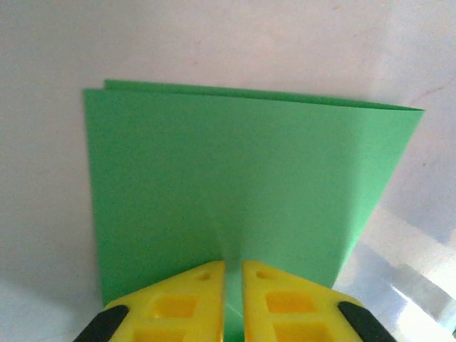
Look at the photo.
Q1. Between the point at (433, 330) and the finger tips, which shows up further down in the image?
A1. the point at (433, 330)

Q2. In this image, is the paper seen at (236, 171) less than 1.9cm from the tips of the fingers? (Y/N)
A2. N

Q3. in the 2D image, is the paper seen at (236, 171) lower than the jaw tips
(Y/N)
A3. N

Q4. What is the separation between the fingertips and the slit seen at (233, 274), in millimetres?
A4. 5mm

